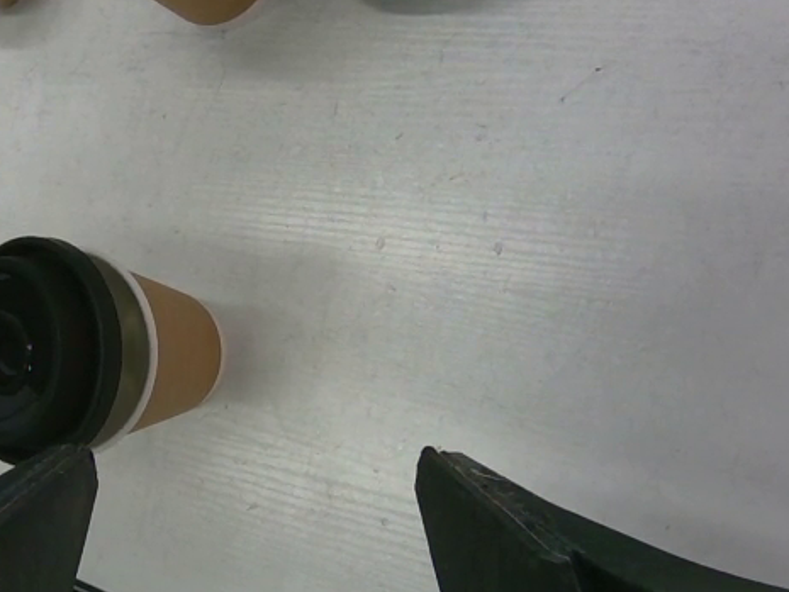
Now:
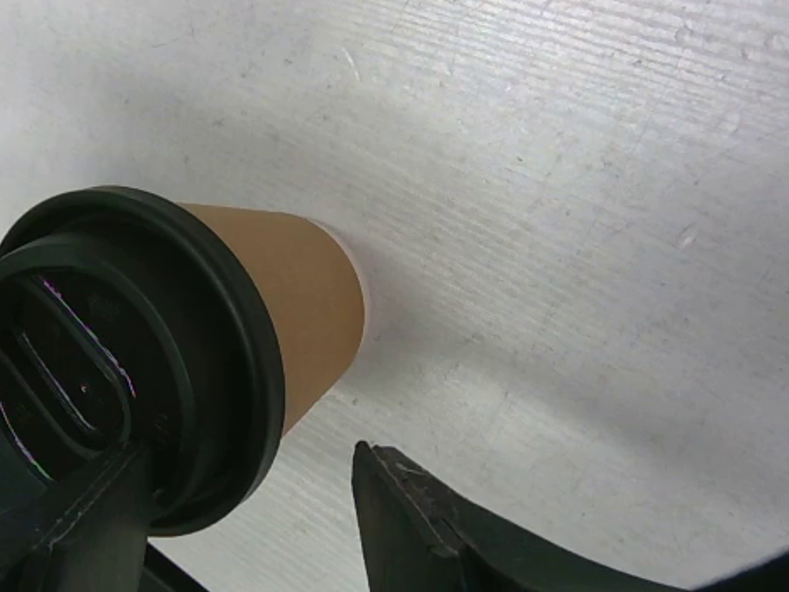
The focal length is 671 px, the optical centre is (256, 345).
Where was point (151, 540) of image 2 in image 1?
[97, 582]
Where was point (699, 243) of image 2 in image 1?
[386, 246]
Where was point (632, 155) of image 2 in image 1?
[341, 210]
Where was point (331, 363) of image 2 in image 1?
[197, 357]
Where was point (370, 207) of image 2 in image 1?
[212, 276]
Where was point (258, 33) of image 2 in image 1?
[130, 193]
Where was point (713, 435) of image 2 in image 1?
[428, 351]
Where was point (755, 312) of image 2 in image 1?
[424, 274]
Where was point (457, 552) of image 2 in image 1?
on the gripper
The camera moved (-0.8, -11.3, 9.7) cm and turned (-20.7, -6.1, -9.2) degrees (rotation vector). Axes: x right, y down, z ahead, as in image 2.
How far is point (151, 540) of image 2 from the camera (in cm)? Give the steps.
Same point in image 1: (97, 582)
Lens distortion: small
With the camera's turn undone = (97, 582) rotated by (20.7, 6.1, 9.2) degrees = (163, 309)
Disparity in y = 309 - 540 = -231 px
Pixels from centre = 309 - 345 = -36 px
Depth = (focal length * move down - pixels from centre * move ahead) / disparity = (671 * (-11.3) - (-36) * 9.7) / (-231) = (-7582.3 - (-349.2)) / (-231) = -7233.1 / (-231) = 31.3 cm
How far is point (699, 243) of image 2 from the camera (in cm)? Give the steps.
Same point in image 1: (386, 246)
Lens distortion: small
With the camera's turn undone = (386, 246) rotated by (20.7, 6.1, 9.2) degrees = (523, -1)
Disparity in y = -1 - 243 = -244 px
Pixels from centre = -1 - 345 = -346 px
Depth = (focal length * move down - pixels from centre * move ahead) / disparity = (671 * (-11.3) - (-346) * 9.7) / (-244) = (-7582.3 - (-3356.2)) / (-244) = -4226.1 / (-244) = 17.3 cm
